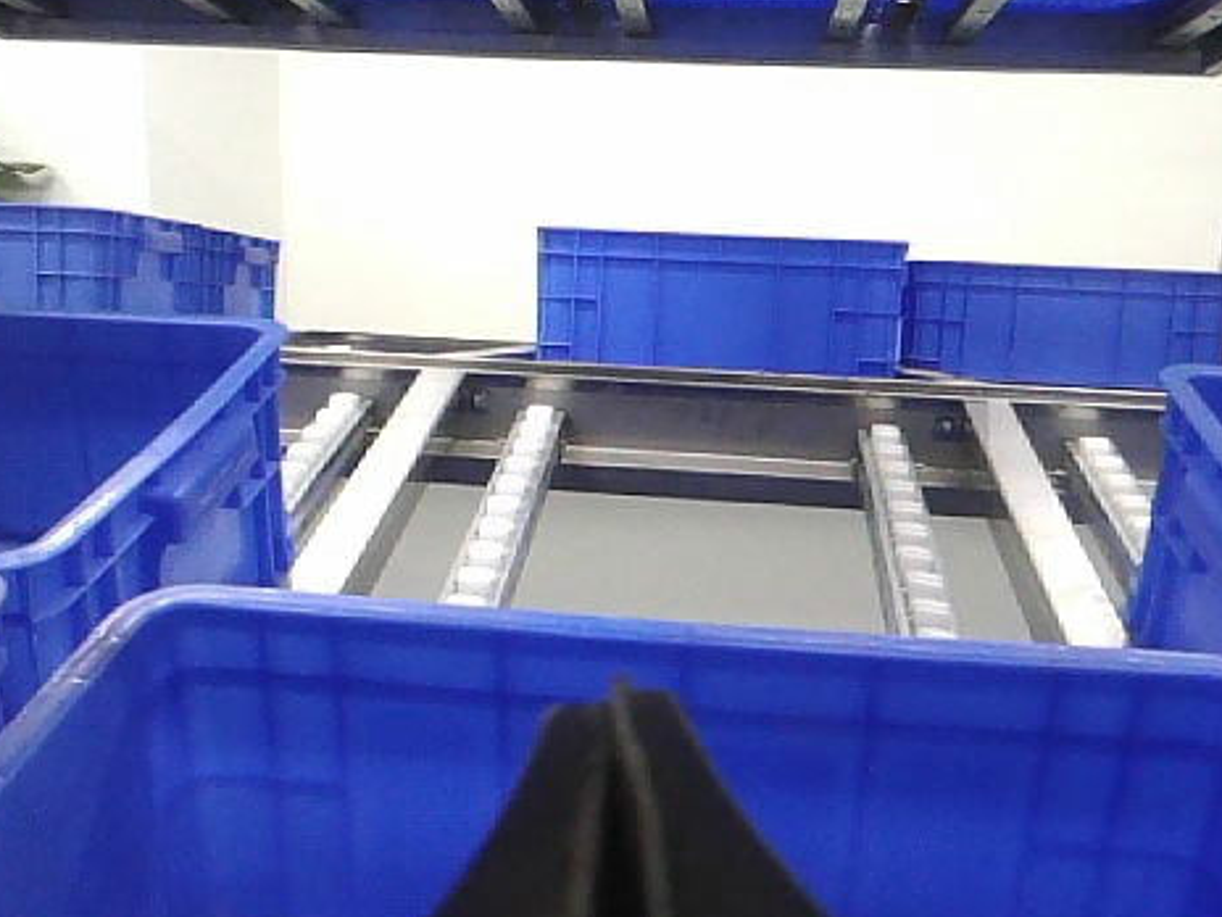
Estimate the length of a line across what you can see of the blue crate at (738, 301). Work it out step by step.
Real size: about 41.5 cm
Opposite edges: (541, 295), (899, 309)
Size in the image = sqrt((899 - 541)^2 + (309 - 295)^2) = 358 px
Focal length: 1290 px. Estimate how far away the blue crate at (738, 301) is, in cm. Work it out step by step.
Depth = focal length * real size / size in the image = 1290 * 41.5 / 358 = 149.5 cm
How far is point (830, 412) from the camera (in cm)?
114.9
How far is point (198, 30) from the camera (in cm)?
209.7
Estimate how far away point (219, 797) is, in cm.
52.8
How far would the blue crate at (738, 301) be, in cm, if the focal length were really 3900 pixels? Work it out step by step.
Depth = focal length * real size / size in the image = 3900 * 41.5 / 358 = 452.1 cm
